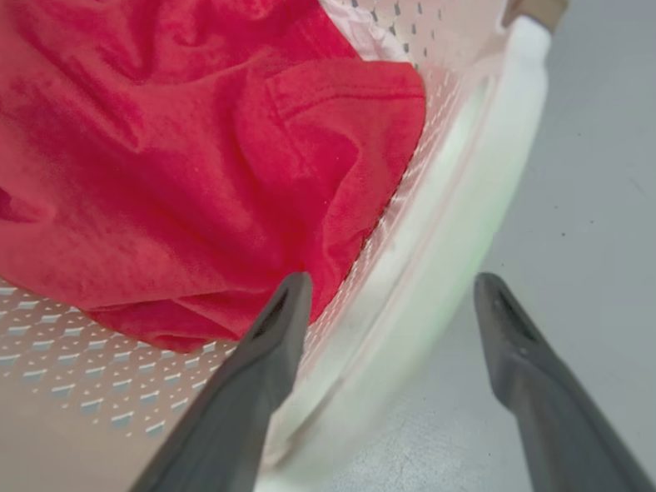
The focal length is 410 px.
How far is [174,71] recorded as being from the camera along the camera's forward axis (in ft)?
0.73

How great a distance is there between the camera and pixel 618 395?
0.24m

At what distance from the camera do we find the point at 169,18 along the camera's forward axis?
228mm

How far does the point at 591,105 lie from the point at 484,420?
0.20m

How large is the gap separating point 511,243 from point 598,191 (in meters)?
0.06

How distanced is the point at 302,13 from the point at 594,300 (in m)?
0.24

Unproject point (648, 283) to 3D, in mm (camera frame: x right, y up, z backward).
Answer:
(202, -23, -233)

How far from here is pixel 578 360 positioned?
9.51 inches

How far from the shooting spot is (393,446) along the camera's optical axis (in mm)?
239

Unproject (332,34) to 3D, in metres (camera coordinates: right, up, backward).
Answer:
(0.003, 0.116, -0.230)

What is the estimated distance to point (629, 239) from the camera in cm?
23.5

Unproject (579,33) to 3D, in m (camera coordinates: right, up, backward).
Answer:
(0.153, 0.131, -0.234)

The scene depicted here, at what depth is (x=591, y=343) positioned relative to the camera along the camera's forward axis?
9.46 inches

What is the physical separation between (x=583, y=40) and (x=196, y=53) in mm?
224

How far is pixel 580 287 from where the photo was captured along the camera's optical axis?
0.792 ft

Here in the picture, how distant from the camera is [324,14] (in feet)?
0.77

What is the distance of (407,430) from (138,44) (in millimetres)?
255

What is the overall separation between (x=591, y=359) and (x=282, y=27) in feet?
0.89
